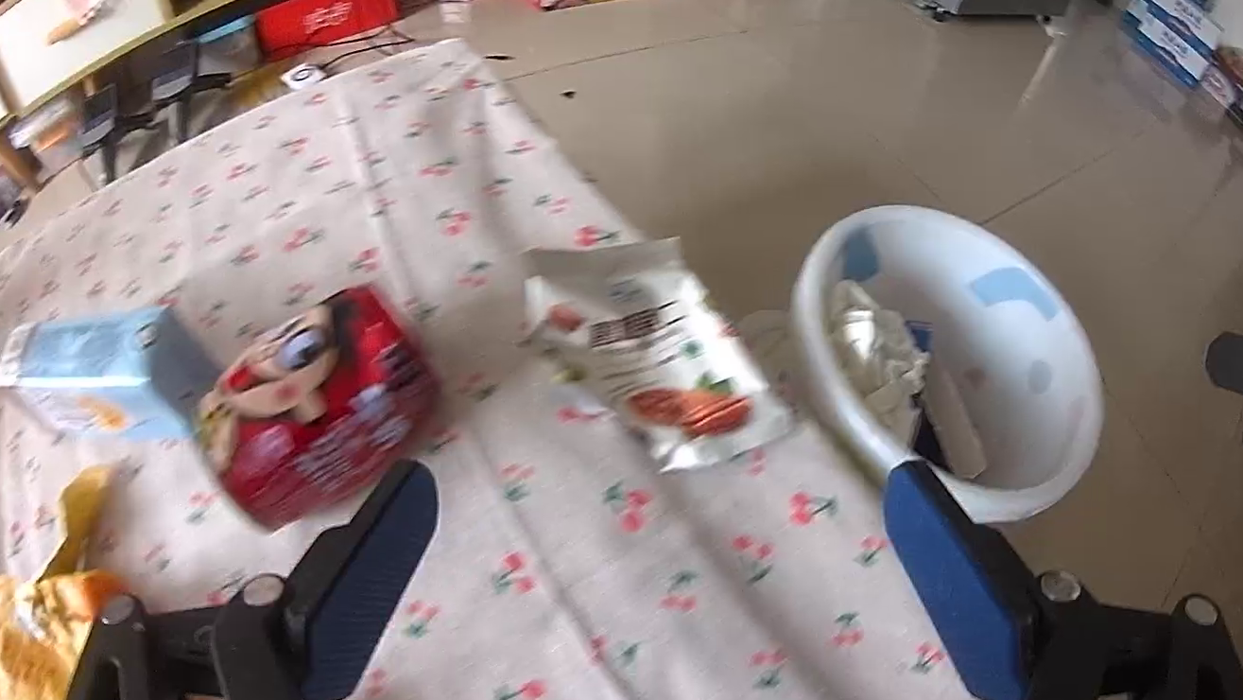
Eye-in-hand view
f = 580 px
farther target (the cherry-print cloth at pixel (x=587, y=612), the white snack bag at pixel (x=655, y=357)): the white snack bag
the red carton at pixel (x=322, y=405) depth value: 156 millimeters
the white snack bag at pixel (x=655, y=357) estimated length: 99 millimeters
